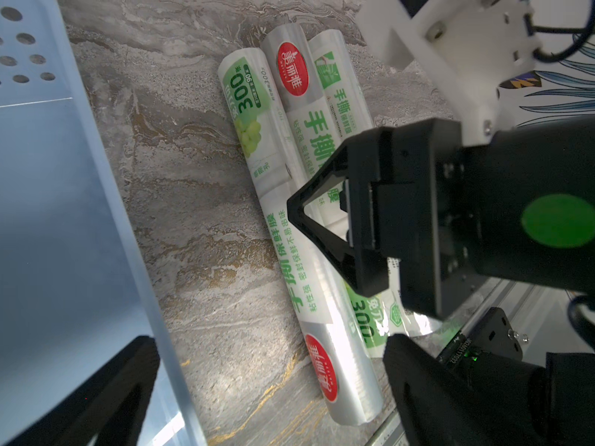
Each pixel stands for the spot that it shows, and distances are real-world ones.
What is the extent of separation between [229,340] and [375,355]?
0.13 meters

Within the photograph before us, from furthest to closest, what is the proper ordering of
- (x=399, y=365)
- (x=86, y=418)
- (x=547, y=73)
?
1. (x=547, y=73)
2. (x=399, y=365)
3. (x=86, y=418)

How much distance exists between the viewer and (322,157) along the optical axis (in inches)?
9.10

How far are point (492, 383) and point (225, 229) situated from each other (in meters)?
0.31

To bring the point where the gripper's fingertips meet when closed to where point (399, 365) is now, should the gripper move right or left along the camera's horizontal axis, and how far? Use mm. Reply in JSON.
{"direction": "right", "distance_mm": 45}

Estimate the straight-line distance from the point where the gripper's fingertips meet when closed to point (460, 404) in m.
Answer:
0.06

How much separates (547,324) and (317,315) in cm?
45.4

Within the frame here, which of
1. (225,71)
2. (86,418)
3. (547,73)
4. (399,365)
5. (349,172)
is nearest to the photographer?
(86,418)

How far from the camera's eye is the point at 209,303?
0.662 feet

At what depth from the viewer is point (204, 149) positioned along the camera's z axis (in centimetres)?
21.8

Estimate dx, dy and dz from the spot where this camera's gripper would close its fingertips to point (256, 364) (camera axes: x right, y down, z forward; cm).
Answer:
(-2.6, 6.5, 11.6)

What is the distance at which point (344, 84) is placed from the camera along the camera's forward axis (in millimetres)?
256

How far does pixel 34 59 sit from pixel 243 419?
11.13 inches

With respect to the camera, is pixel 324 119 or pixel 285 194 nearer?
pixel 285 194

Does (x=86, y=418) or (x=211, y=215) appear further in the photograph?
(x=211, y=215)

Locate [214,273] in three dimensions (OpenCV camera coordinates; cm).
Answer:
(-7.1, 4.0, 20.7)

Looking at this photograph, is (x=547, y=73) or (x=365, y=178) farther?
(x=547, y=73)

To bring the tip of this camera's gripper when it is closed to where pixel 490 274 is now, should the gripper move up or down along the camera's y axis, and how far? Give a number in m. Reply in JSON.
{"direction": "up", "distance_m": 0.027}

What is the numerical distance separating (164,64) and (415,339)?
372 millimetres

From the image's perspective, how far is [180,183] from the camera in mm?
203

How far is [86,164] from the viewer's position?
17.3 centimetres

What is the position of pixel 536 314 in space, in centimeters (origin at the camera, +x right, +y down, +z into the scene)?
(36.9, 13.2, 43.5)

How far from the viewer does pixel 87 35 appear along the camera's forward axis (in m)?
0.18

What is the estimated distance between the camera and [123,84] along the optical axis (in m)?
0.19

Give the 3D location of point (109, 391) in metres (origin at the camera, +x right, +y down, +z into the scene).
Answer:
(-0.053, 0.045, 0.067)

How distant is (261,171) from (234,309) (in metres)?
0.11

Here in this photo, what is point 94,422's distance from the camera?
62 millimetres
